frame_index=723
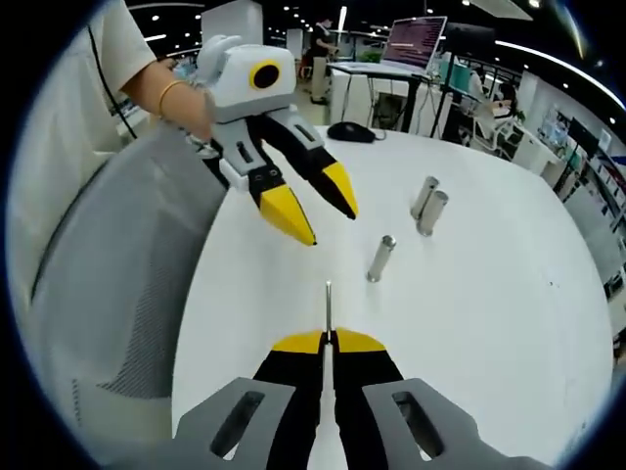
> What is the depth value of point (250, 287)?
That's 20.6 cm.
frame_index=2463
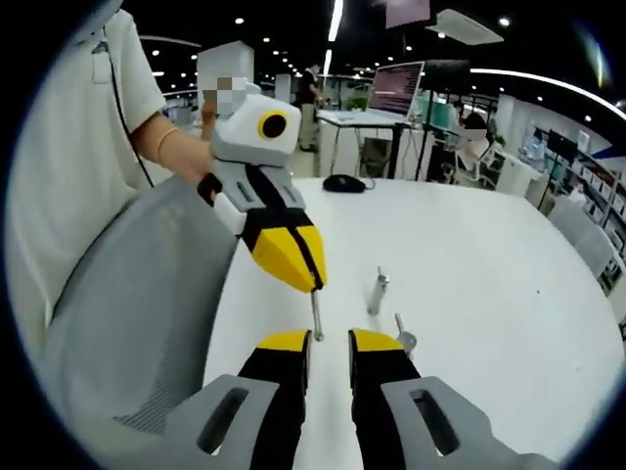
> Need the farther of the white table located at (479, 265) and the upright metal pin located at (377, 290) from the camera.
The farther one is the white table.
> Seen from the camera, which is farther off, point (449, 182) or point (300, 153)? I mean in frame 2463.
Point (300, 153) is more distant.
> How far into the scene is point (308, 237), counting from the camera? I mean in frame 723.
13.9 cm, roughly.
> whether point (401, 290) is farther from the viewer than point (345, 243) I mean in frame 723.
No.
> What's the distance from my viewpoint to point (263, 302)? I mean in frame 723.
Depth: 19.8 cm.
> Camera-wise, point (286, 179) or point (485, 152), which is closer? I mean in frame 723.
Point (286, 179) is in front.
